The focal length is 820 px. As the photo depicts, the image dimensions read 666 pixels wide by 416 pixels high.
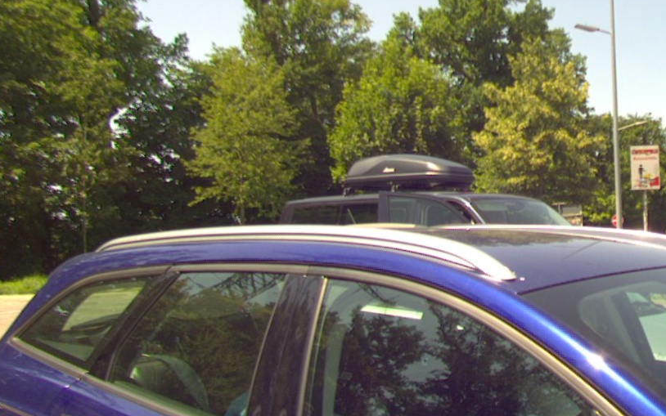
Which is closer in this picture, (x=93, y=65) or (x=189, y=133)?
(x=93, y=65)

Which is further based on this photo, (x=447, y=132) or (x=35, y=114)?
(x=447, y=132)

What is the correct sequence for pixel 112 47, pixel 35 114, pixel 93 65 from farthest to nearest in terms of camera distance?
pixel 112 47, pixel 93 65, pixel 35 114

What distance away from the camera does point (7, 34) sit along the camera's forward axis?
2927 centimetres

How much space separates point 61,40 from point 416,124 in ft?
46.8

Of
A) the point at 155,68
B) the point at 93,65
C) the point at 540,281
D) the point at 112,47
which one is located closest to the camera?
the point at 540,281

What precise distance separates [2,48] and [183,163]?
37.5 ft

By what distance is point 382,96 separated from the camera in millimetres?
35632

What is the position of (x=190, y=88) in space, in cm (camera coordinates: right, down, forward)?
(-705, -598, 4458)

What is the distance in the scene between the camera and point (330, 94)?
51683mm

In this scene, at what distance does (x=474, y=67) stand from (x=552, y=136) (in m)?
49.2

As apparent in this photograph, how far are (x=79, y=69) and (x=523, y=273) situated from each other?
1170 inches

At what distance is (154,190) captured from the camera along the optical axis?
39520 mm

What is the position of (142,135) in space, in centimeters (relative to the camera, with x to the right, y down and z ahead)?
(-866, -333, 4122)

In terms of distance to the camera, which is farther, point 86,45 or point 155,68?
point 155,68

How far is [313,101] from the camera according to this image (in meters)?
46.9

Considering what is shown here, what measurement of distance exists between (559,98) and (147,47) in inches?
890

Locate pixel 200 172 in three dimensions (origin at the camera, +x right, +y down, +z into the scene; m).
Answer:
(-5.93, -1.63, 40.17)

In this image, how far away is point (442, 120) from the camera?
36.7m

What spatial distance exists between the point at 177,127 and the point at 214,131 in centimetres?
540

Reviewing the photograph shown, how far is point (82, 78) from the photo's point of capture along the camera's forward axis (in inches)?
1087

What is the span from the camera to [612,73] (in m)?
26.0

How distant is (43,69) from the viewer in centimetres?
3348
